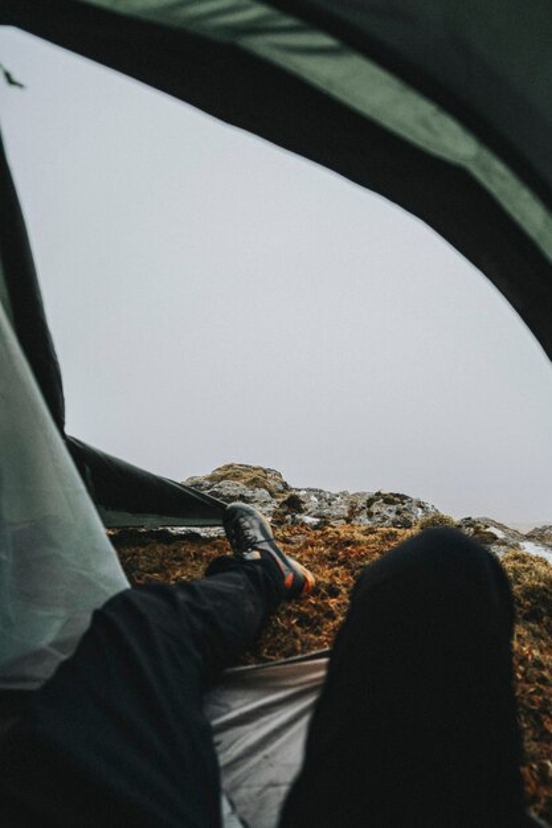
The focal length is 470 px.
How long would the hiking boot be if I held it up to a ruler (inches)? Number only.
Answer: 10.6
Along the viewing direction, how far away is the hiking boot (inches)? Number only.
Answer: 39.4
